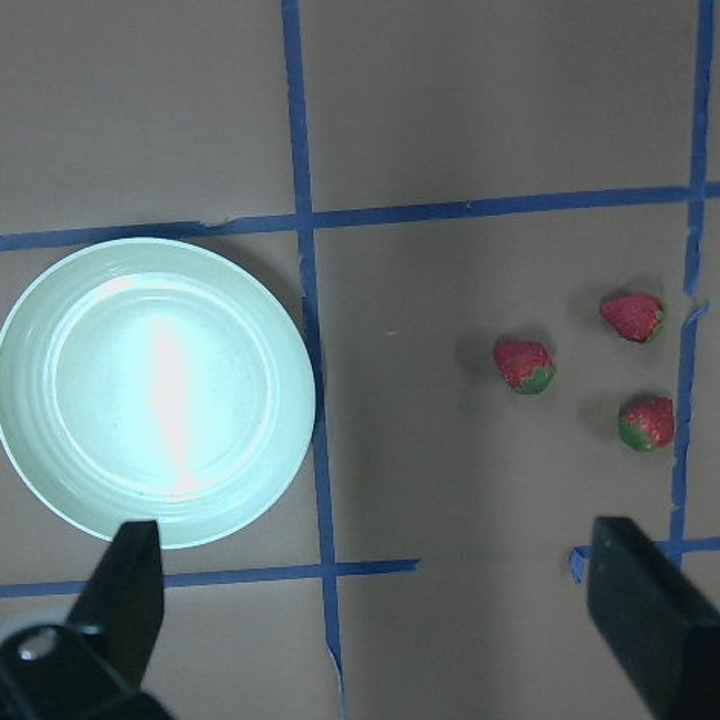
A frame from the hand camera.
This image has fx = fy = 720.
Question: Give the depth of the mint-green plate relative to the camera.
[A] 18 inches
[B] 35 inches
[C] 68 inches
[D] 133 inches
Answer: [A]

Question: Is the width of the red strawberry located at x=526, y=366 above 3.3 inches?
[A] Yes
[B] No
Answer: [B]

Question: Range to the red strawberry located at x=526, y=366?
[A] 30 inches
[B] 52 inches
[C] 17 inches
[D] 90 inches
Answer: [C]

